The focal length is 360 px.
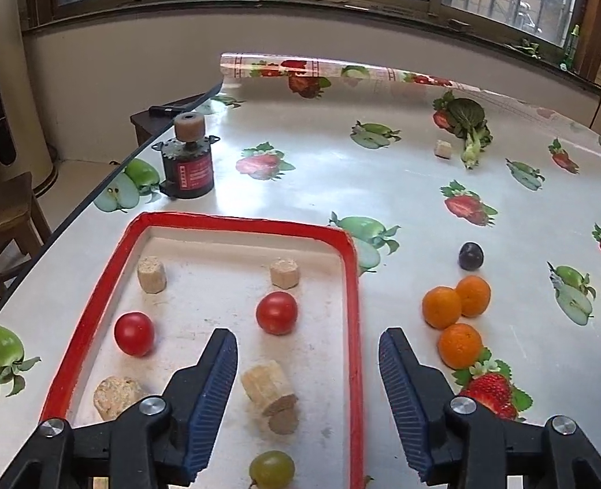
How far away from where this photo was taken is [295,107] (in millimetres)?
578

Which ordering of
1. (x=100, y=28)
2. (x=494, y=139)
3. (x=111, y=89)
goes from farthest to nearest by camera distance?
(x=111, y=89) > (x=100, y=28) > (x=494, y=139)

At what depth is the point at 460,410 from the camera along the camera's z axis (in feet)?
0.24

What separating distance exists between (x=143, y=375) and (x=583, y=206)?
64.9 cm

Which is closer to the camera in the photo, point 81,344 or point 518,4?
point 81,344

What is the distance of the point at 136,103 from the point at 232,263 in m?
1.54

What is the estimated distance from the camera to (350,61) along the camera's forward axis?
3.952ft

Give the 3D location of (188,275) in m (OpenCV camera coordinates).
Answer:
(-0.099, 0.027, 0.304)

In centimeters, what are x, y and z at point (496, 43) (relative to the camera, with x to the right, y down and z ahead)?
(71.3, -73.4, 100.6)

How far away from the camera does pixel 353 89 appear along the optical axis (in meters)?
0.58

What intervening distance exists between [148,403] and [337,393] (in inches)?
7.35

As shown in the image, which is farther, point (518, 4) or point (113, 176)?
point (518, 4)

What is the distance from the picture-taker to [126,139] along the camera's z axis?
163.4 centimetres

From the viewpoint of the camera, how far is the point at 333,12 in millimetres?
1094

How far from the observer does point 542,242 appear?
1.242ft

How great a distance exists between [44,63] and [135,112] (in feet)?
2.24

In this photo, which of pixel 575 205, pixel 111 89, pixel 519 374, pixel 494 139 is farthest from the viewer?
pixel 111 89

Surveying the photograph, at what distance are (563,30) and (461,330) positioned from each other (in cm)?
157.3

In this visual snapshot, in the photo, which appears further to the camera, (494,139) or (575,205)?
(494,139)

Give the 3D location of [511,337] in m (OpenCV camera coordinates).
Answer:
(0.193, 0.085, 0.278)

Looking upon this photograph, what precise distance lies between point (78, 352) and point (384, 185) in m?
0.38

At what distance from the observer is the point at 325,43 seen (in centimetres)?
117.8

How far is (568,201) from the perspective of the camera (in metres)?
0.46
